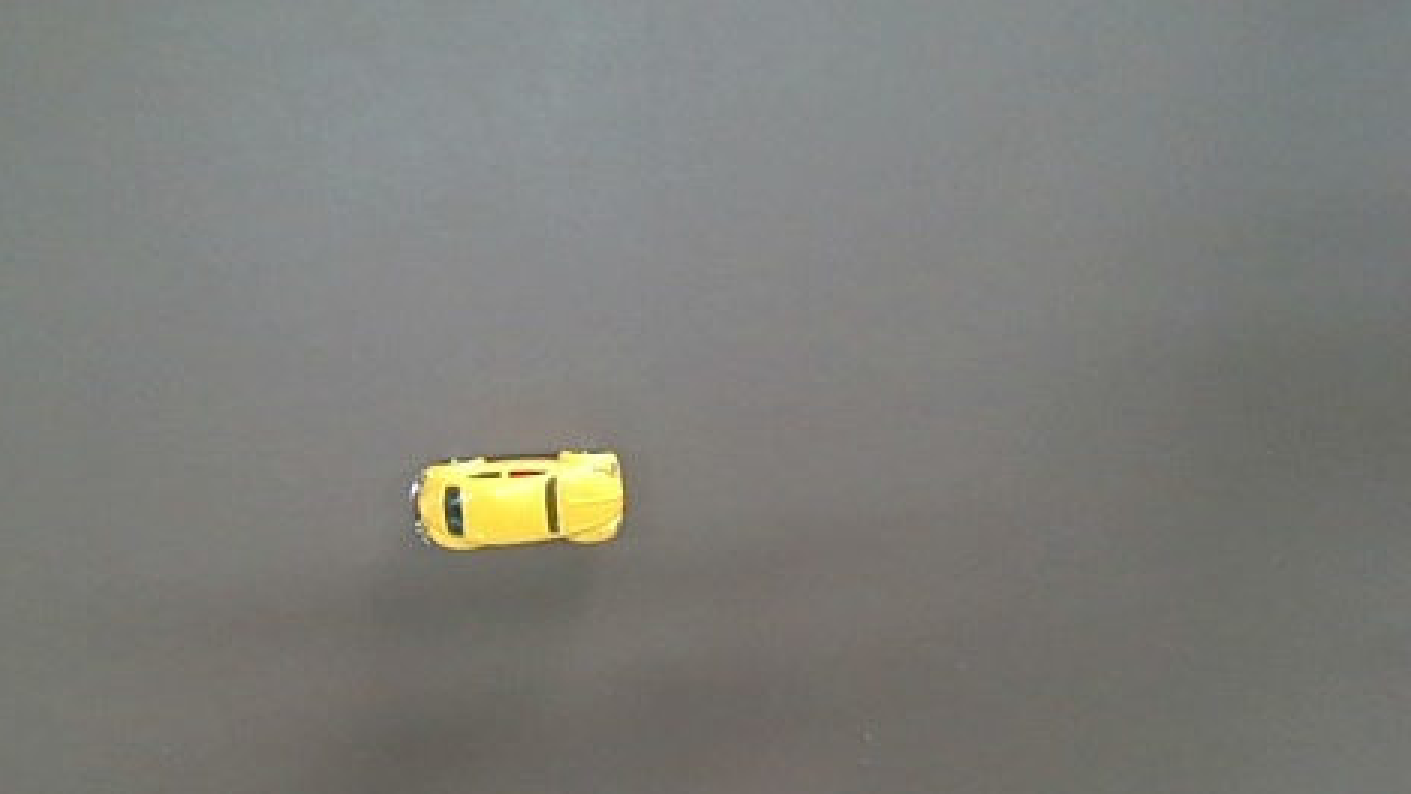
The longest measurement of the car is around 4.3 inches.
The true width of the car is 1.8 inches.
